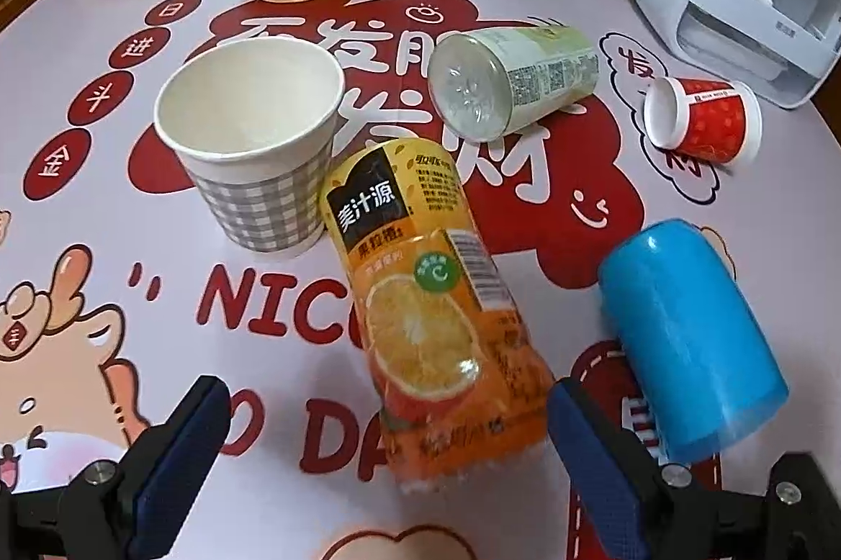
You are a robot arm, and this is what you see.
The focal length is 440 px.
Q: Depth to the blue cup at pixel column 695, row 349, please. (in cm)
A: approximately 14.4 cm
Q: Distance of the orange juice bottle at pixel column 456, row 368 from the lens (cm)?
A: approximately 12.9 cm
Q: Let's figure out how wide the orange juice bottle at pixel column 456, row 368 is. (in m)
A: approximately 0.051 m
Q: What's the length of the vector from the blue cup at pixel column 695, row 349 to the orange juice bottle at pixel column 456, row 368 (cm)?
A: approximately 10.5 cm
